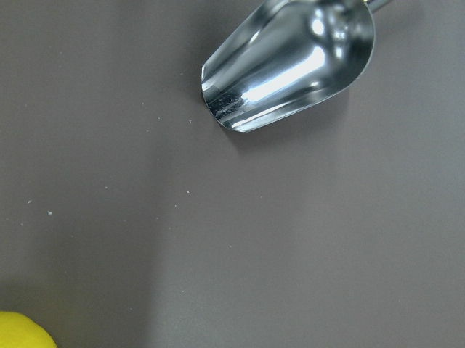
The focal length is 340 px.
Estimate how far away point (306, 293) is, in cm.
30.7
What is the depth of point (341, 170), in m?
0.311
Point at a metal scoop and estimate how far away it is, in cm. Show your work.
Location: (298, 52)
Endpoints: (202, 89), (372, 18)
Apparent size = √((372 − 202)² + (89 − 18)²) = 184 px
True size ≈ 14.8 cm
Depth = focal length × true size ÷ apparent size = 340 × 14.8 ÷ 184 = 27.3 cm
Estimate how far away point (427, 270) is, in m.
0.317
